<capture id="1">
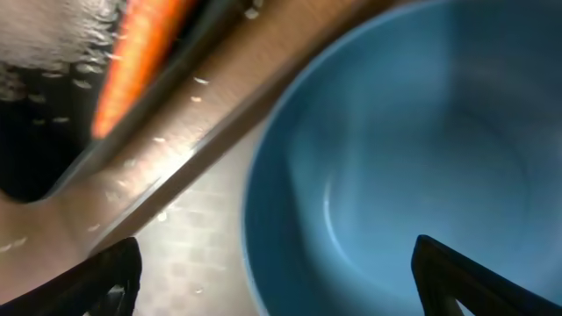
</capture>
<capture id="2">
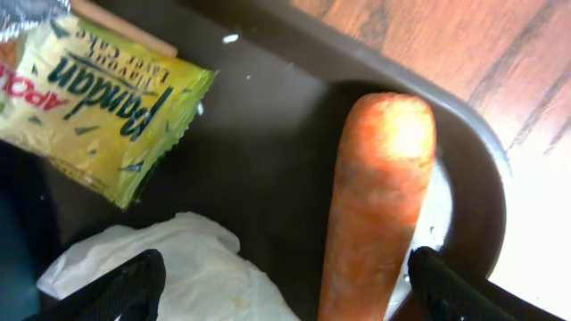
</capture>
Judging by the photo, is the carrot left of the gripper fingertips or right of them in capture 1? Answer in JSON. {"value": "left"}
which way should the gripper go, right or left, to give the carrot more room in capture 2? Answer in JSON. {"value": "left"}
